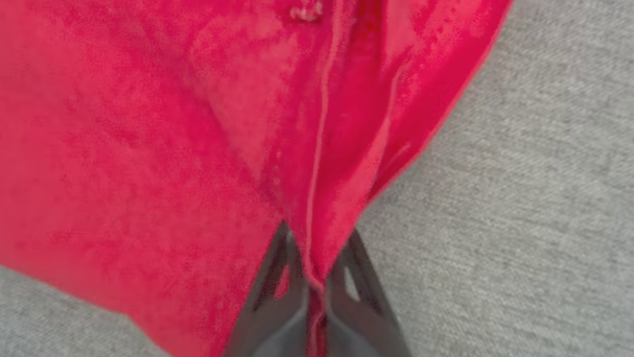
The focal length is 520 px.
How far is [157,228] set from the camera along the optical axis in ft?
0.420

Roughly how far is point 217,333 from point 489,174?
75 mm

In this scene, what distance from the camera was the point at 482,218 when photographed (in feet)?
0.404

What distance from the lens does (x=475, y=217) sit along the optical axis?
0.123m

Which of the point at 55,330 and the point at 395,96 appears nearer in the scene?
the point at 395,96

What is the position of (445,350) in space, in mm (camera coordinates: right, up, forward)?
(30, -40, 121)

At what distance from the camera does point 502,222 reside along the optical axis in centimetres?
12.2

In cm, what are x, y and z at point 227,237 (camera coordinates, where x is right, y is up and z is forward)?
(-2.2, -1.5, 12.5)

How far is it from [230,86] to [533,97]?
2.84 inches

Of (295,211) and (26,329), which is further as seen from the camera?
(26,329)

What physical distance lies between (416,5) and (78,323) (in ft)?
0.391

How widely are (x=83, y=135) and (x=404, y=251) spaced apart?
0.088 metres

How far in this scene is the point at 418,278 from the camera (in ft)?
0.405

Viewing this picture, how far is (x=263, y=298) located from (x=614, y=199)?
8.6 centimetres

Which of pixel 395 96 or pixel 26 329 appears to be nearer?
pixel 395 96

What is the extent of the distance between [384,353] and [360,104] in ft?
0.196

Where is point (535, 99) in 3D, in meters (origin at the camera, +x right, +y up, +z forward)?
(0.052, 0.019, 0.125)

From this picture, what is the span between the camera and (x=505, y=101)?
0.125 m

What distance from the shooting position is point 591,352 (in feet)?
0.384

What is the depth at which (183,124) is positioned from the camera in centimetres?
12.9

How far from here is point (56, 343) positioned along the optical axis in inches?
5.37
